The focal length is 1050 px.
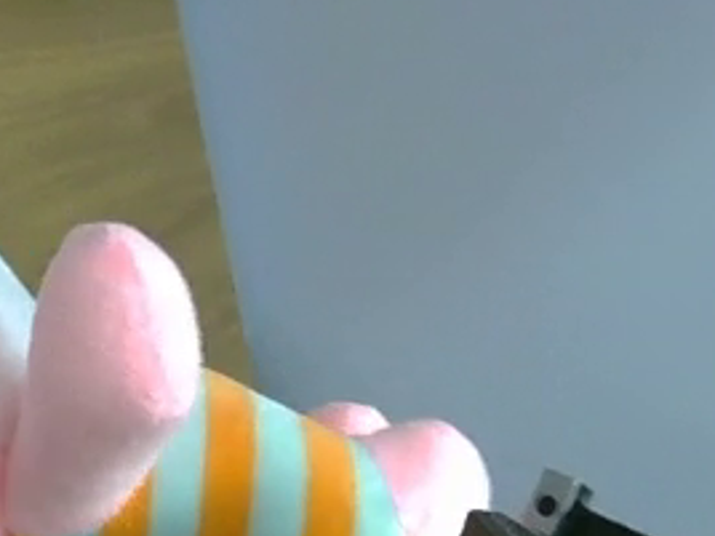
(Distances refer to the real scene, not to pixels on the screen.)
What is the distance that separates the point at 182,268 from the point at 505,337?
0.243 m

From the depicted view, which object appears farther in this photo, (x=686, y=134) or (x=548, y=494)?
(x=686, y=134)

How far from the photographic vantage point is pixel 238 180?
829 mm

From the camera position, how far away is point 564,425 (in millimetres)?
793

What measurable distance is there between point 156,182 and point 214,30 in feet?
0.501

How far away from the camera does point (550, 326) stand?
0.780 m

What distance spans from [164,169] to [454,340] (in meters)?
0.253

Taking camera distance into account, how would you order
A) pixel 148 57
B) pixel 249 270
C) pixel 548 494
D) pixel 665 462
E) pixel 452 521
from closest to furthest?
pixel 452 521 → pixel 548 494 → pixel 148 57 → pixel 665 462 → pixel 249 270

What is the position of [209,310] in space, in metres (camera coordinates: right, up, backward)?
(-0.110, -0.032, -0.768)

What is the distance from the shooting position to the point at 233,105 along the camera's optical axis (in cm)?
81.7

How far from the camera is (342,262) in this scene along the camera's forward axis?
32.25 inches

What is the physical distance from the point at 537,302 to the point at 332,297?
0.514 feet

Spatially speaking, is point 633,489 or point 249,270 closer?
point 633,489

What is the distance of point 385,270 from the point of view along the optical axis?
810 millimetres

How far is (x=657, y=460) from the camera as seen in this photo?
777mm

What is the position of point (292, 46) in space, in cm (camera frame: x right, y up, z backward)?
(-5.0, 16.1, -79.4)

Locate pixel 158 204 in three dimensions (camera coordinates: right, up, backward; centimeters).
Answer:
(-13.7, 4.4, -71.7)

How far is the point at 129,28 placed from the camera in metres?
0.705

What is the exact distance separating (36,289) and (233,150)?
0.279m

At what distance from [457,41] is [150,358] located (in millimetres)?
635

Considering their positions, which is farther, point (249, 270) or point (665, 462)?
point (249, 270)

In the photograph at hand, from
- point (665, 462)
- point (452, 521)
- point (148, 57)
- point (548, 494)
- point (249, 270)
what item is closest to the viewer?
point (452, 521)

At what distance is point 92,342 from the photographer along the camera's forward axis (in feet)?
0.498
